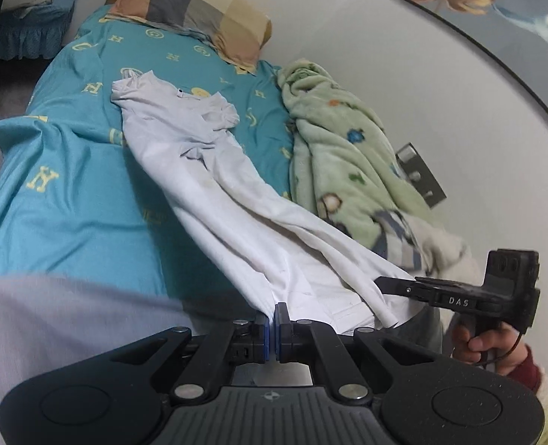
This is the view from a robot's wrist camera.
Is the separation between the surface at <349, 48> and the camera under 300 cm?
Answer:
Yes
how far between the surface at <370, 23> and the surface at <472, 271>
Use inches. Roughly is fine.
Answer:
49
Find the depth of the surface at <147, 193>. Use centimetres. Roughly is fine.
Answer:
41
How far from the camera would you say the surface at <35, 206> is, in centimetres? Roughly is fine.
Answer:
28
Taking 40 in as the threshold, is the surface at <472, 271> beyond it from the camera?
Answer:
No
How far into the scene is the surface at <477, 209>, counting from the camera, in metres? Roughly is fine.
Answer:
0.73
